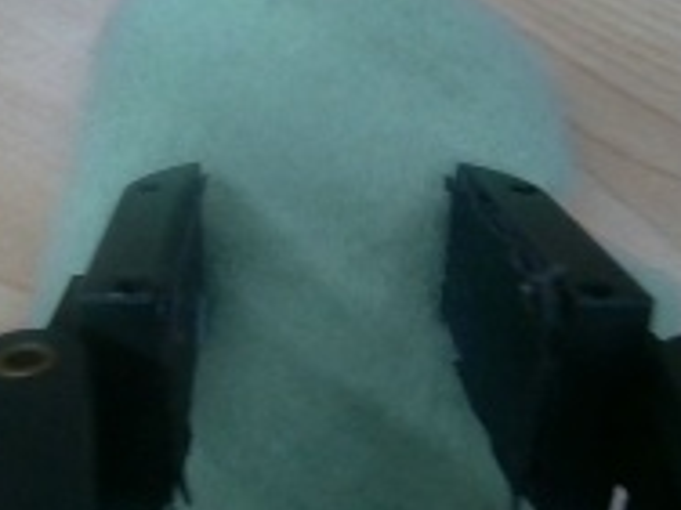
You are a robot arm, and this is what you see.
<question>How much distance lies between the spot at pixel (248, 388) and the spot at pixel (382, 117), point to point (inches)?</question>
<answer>1.3 in</answer>
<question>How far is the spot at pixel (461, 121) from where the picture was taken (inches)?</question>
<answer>3.7 in</answer>
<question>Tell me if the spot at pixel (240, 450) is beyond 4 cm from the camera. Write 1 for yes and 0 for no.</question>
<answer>1</answer>
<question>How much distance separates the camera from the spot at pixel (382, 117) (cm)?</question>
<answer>9.1 cm</answer>
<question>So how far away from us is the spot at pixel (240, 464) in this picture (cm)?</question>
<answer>8.3 cm</answer>
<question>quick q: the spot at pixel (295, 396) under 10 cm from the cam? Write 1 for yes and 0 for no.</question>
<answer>1</answer>
